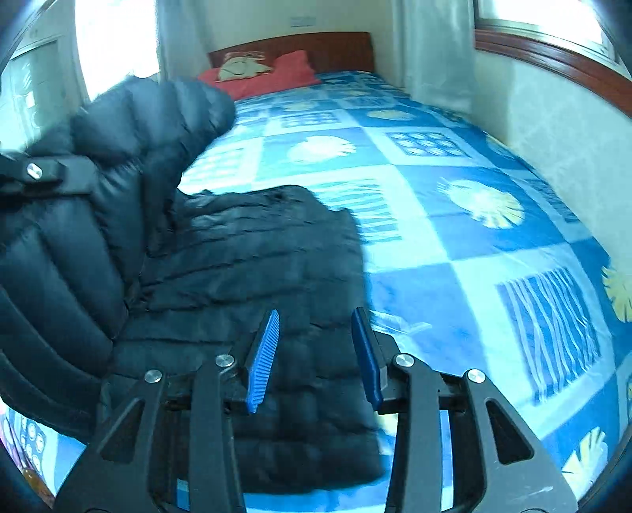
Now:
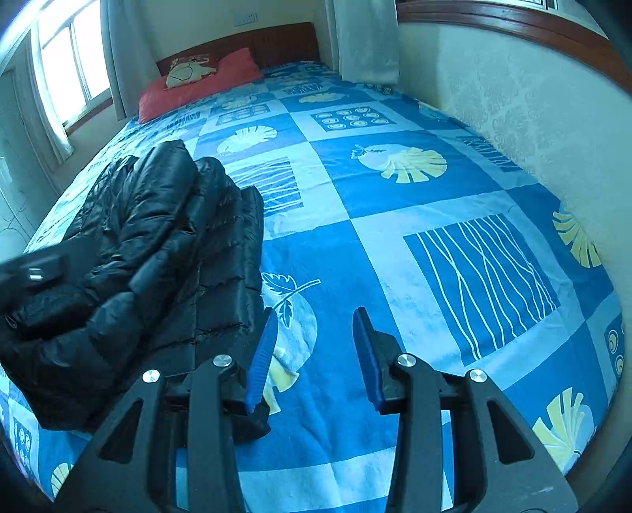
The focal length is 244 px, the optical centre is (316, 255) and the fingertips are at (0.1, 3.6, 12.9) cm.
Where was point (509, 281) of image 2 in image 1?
[569, 333]
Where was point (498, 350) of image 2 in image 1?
[556, 394]
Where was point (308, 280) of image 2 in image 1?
[417, 323]
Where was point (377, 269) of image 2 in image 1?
[476, 317]
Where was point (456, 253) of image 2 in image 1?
[533, 304]
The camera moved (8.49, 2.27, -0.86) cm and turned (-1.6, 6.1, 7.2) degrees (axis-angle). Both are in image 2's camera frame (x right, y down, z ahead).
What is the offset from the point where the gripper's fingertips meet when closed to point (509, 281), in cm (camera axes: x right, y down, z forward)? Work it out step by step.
In image 1: (569, 333)
Lens distortion: too large to triangulate
Estimated depth: about 19.0 cm
Right of the camera: about 19.8 cm
Down from the camera: about 2.6 cm
Offset = (right, down, depth) - fingertips = (19.8, 2.6, 19.0) - (0.1, 3.6, 12.9) = (19.7, -1.0, 6.1) cm
Is that point where the fingertips would close? no
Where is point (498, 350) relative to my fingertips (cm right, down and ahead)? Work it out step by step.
In image 1: (556, 394)
Lens distortion: too large to triangulate
Estimated depth: about 15.4 cm
Right of the camera: about 15.7 cm
Down from the camera: about 8.2 cm
Offset = (right, down, depth) - fingertips = (15.7, 8.2, 15.4) - (0.1, 3.6, 12.9) = (15.6, 4.6, 2.5) cm
Is that point where the fingertips would close? no
